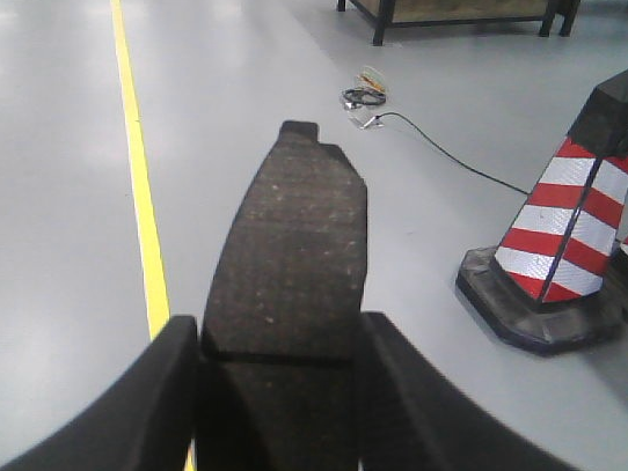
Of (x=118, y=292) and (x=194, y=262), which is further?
(x=194, y=262)

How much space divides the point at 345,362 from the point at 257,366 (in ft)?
0.058

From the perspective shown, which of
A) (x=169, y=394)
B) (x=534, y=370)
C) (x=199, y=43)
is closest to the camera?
(x=169, y=394)

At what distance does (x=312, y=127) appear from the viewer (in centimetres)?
15.2

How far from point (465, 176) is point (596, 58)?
1.619 metres

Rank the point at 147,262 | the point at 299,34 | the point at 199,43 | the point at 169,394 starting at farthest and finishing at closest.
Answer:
the point at 299,34 → the point at 199,43 → the point at 147,262 → the point at 169,394

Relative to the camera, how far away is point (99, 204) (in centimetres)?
180.2

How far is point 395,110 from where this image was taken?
2.511 m

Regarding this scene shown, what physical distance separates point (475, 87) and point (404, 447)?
2.884 metres

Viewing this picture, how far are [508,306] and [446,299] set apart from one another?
0.527 feet

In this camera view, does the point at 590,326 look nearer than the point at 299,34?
Yes

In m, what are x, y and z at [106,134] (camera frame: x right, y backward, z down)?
(-0.803, -2.149, -0.389)

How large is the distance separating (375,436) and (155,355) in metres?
0.041

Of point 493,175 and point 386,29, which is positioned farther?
point 386,29

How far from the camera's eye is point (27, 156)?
1.991 m

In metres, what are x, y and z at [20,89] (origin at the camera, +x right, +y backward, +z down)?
(-1.279, -2.402, -0.636)

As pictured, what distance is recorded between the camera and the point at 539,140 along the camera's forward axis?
238.8 centimetres

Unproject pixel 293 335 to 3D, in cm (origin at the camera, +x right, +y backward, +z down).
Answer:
(-0.4, -11.7, 2.0)

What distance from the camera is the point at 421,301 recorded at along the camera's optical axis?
158.8 centimetres

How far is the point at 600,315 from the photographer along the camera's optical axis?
1523 millimetres

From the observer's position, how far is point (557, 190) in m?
1.382

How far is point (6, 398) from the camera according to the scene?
4.044 feet

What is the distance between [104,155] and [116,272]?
0.649 meters
